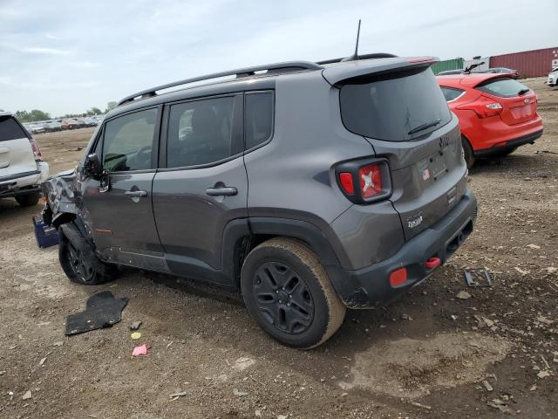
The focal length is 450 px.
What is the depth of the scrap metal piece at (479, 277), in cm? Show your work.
Opposite edges: (464, 278), (491, 277)
Physical size ≈ 22.3 cm
Apparent size = √((491 - 464)² + (278 - 277)²) = 27 px
Depth = focal length × physical size / apparent size = 450 × 22.3 / 27 = 371.7 cm
